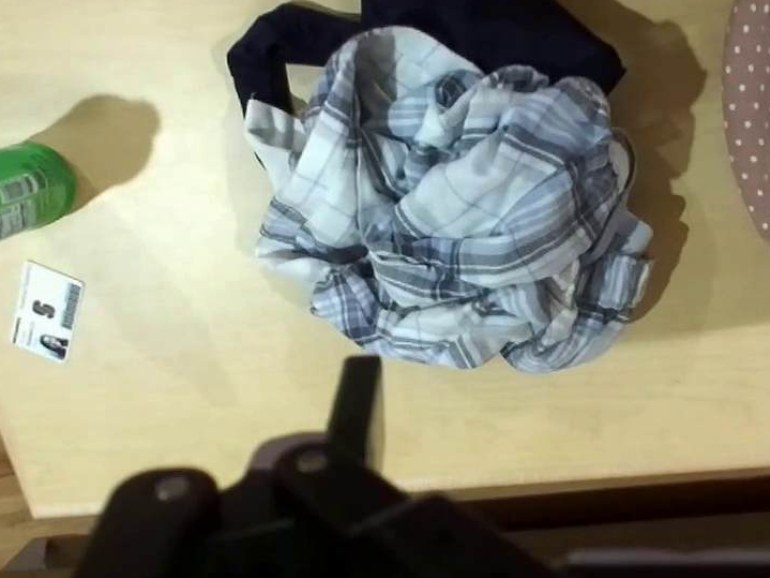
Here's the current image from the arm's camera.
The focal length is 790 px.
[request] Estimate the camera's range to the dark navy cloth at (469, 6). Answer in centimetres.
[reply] The depth is 50.9 cm.
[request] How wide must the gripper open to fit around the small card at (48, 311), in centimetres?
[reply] I'd put it at 5.5 cm.
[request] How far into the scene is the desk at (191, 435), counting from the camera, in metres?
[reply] 0.726 m.
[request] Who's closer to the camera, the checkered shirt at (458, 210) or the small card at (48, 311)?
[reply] That's the checkered shirt.
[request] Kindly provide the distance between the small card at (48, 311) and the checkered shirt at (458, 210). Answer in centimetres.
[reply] Best guess: 41.9 cm.
